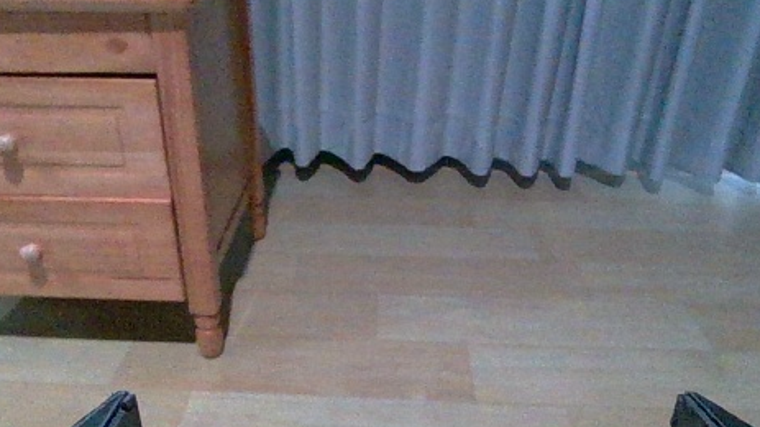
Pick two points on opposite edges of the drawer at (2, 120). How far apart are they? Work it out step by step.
Actual size ≈ 14.5 cm
Edge pixels: (1, 194), (3, 77)
Size in the image = sqrt((3 - 1)^2 + (194 - 77)^2) = 117 px
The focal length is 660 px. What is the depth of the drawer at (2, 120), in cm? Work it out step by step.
Distance from the camera = focal length * actual size / size in the image = 660 * 14.5 / 117 = 81.8 cm
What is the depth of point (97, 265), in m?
0.855
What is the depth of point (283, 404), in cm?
87.0
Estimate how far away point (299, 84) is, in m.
1.274
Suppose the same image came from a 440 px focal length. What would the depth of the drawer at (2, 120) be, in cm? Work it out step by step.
Distance from the camera = focal length * actual size / size in the image = 440 * 14.5 / 117 = 54.5 cm
